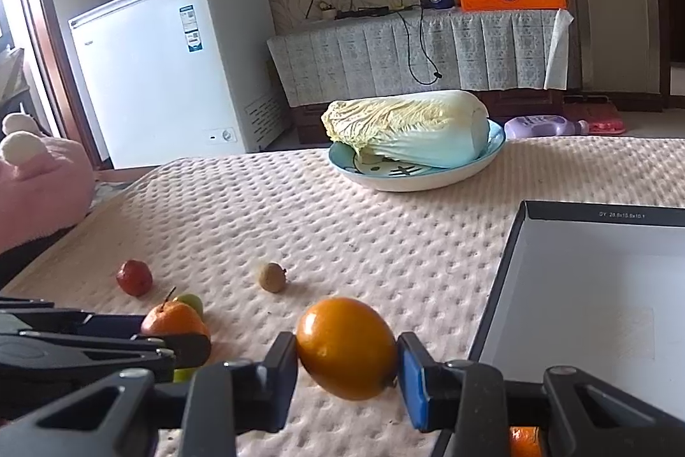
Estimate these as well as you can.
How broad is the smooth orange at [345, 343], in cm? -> 3.2 centimeters
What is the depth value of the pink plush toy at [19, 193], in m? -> 0.486 meters
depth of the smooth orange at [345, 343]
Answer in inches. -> 5.1 inches
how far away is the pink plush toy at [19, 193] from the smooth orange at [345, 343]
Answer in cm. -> 54.2 centimeters
